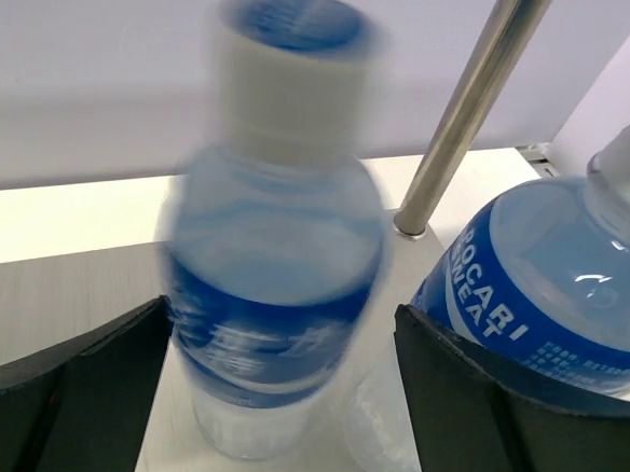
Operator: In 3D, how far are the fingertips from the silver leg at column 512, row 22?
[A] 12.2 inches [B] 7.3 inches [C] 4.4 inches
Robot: B
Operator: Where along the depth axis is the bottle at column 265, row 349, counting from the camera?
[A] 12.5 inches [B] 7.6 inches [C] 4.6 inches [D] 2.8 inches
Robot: C
